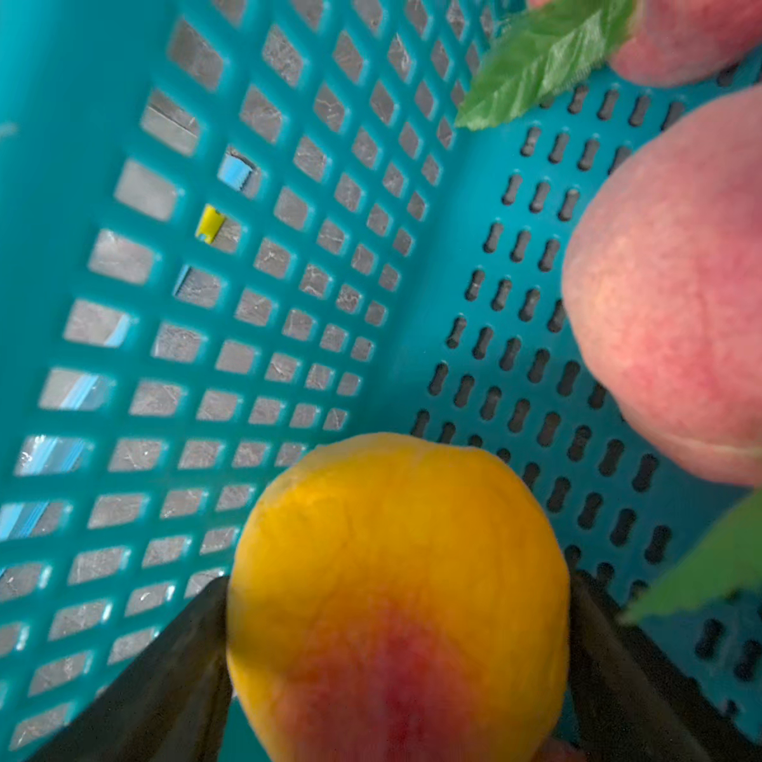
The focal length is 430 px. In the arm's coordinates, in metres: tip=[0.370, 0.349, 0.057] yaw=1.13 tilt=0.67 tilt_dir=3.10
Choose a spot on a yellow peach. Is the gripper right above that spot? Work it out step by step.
Yellow peach: at (393, 528)
Where the gripper would land: (402, 612)
Offset right in the picture ≈ 0.005 m, after correcting for the viewing angle (in raw pixels, the point is left of the landing spot)
Offset up in the picture ≈ 0.021 m
Picture right, in the arm's axes = (cos(yaw), sin(yaw)) = (cos(1.13), sin(1.13)) = (0.427, 0.904)
Picture up, in the arm's axes = (-sin(yaw), cos(yaw)) = (-0.904, 0.427)
Move = offset right · picture right + offset up · picture up = 0.005 · (0.427, 0.904) + 0.021 · (-0.904, 0.427) = (-0.017, 0.013) m
Goal = tip + move = (0.370, 0.349) + (-0.017, 0.013) = (0.353, 0.362) m
Distance to move = √((-0.017)² + 0.013²) = 0.021 m
Lined up (within 0.02 m)? 0.021 ≥ 0.02, so no
